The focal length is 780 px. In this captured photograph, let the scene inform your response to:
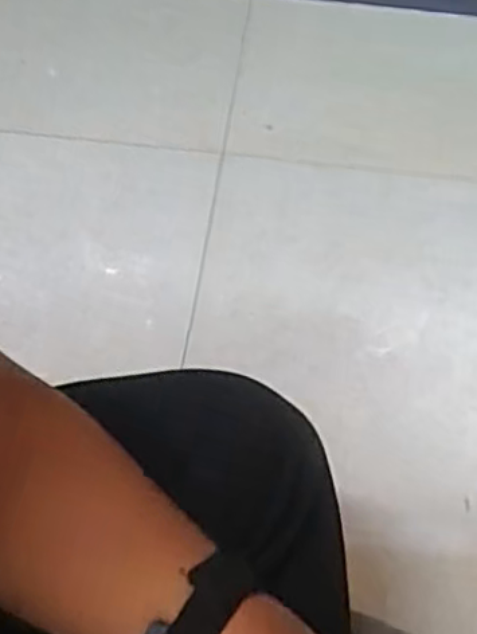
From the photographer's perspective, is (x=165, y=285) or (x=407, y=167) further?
(x=407, y=167)

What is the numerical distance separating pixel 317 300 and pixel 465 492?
0.239 meters

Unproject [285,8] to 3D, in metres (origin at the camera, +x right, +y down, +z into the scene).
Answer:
(0.070, -0.460, 1.120)

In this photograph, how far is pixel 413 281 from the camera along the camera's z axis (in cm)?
84.2

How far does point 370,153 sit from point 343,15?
11.69 inches

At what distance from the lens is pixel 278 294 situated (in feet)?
2.729

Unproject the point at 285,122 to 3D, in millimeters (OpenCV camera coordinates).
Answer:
(62, -257, 1008)

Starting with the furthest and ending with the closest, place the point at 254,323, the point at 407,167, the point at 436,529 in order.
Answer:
the point at 407,167 → the point at 254,323 → the point at 436,529

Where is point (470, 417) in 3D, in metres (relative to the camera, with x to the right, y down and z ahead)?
(0.226, 0.095, 0.765)

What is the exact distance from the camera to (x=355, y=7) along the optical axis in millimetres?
1114

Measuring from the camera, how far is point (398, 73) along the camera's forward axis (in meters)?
1.087

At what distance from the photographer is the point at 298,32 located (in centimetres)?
109.9

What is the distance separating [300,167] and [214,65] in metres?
0.258

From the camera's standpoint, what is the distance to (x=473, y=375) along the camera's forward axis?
0.786m

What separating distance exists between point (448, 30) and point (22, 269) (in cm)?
71.4

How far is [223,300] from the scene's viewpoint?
82.6cm

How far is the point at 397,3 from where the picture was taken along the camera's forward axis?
1104mm

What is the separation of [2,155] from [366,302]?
48.4cm

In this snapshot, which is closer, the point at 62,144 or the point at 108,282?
the point at 108,282

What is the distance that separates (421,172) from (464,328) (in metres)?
0.229

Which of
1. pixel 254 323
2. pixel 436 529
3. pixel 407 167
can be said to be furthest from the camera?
pixel 407 167

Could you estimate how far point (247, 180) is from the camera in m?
0.931
